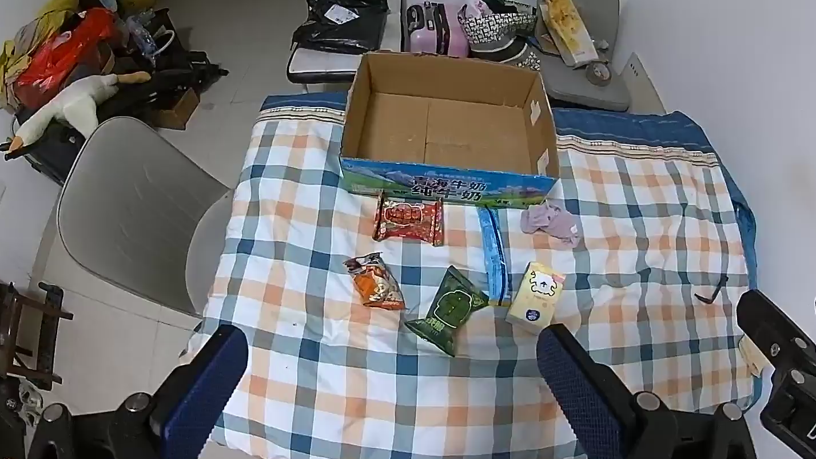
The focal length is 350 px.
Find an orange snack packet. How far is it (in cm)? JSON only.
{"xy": [378, 281], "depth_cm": 49.0}
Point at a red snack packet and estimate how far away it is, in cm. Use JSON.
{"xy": [409, 221], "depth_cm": 57.2}
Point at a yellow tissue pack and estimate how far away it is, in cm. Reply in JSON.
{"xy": [535, 299], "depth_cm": 49.8}
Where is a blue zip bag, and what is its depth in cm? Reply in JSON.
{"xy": [495, 258], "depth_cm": 53.3}
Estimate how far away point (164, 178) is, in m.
0.773
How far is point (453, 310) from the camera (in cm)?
49.2
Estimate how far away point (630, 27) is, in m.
1.077
